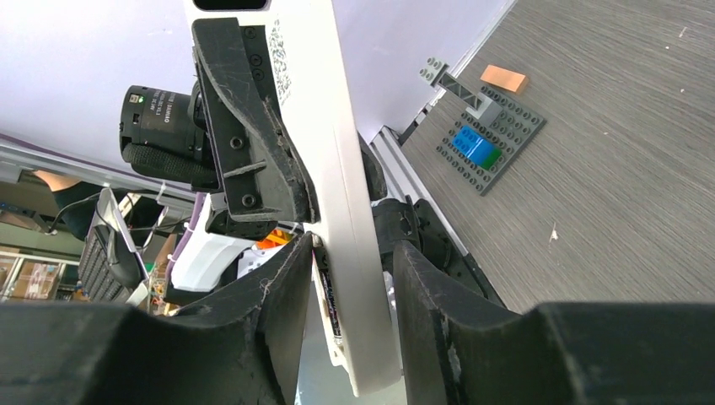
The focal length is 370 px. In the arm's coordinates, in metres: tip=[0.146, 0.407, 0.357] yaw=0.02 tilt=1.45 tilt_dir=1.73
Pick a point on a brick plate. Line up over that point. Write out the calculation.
Brick plate: pixel (493, 135)
Spot straight below the gripper: (352, 244)
Gap right in the picture ≈ -0.083 m (measured in the arm's xy plane; from this camera angle, the point appears right of the landing spot)
Gap up in the picture ≈ 0.277 m
Picture right, in the arm's axes = (cos(yaw), sin(yaw)) = (cos(0.02), sin(0.02)) = (1.000, 0.020)
Picture up, in the arm's axes = (-sin(yaw), cos(yaw)) = (-0.020, 1.000)
Move = gap right × picture right + gap up × picture up = -0.083 × (1.000, 0.020) + 0.277 × (-0.020, 1.000) = (-0.089, 0.275) m
Target = tip + move = (0.146, 0.407) + (-0.089, 0.275) = (0.057, 0.682) m
Distance to move = √((-0.089)² + 0.275²) = 0.289 m
Already lined up (within 0.02 m)? 0.289 ≥ 0.02, so no
